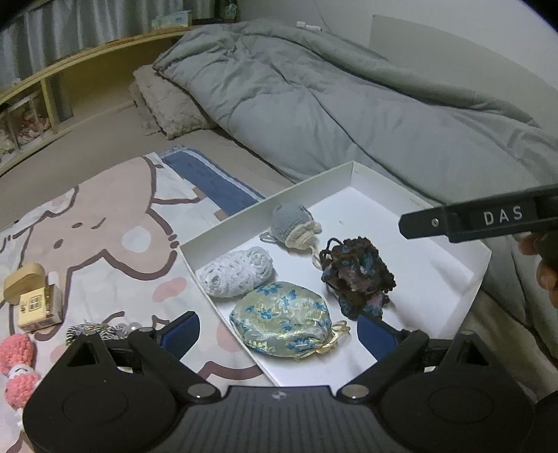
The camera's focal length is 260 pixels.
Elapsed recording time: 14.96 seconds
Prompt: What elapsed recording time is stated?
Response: 14.96 seconds

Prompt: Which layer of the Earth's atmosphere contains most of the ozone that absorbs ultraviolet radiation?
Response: The stratosphere contains most of the ozone that absorbs ultraviolet radiation.

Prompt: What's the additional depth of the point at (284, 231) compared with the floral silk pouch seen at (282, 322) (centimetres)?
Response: 7.8

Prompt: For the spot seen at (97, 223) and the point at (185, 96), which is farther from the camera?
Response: point at (185, 96)

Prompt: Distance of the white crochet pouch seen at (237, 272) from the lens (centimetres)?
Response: 26.9

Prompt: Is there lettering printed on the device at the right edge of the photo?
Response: Yes, there is.

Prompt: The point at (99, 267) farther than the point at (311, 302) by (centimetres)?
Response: 6.4

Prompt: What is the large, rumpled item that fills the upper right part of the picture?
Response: A duvet

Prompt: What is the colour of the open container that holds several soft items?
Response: White

